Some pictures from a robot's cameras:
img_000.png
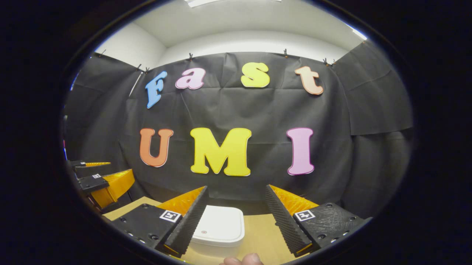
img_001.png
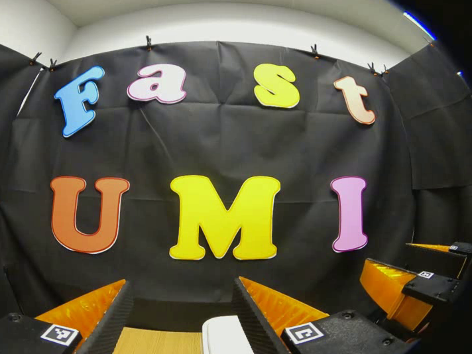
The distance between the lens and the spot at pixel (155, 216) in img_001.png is 566 millimetres.
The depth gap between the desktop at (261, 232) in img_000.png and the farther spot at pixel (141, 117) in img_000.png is 228 millimetres.
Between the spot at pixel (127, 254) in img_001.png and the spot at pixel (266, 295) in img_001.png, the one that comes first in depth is the spot at pixel (266, 295) in img_001.png.
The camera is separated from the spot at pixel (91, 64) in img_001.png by 594 millimetres.
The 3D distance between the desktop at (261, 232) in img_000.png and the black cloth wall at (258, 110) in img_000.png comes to 729 millimetres.
